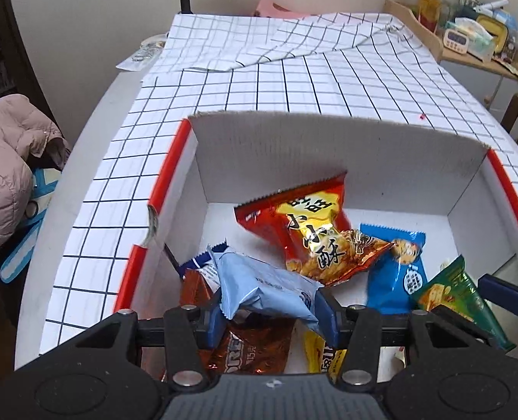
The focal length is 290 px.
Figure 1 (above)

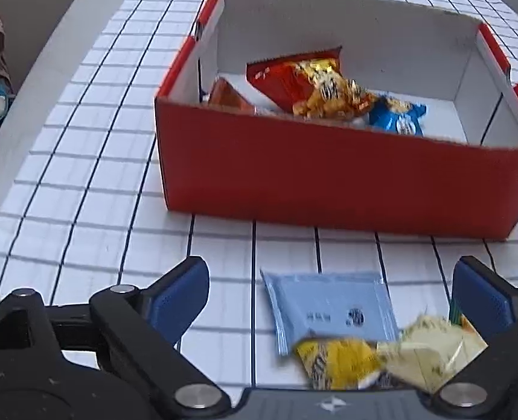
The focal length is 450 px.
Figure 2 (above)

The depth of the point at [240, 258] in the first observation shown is 6.1 inches.
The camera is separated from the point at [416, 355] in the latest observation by 9.4 inches.
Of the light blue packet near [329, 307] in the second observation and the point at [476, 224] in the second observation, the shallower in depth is the light blue packet near [329, 307] in the second observation.
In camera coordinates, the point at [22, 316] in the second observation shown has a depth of 3.5 inches.
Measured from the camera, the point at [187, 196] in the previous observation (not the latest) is 9.2 inches away.
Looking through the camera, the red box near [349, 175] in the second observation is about 11.6 inches away.
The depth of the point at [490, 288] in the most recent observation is 4.3 inches.
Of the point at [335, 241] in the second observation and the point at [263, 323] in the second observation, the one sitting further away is the point at [335, 241] in the second observation.
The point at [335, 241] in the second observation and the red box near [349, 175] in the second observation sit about 2.6 inches from each other.
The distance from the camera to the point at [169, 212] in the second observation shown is 13.9 inches.
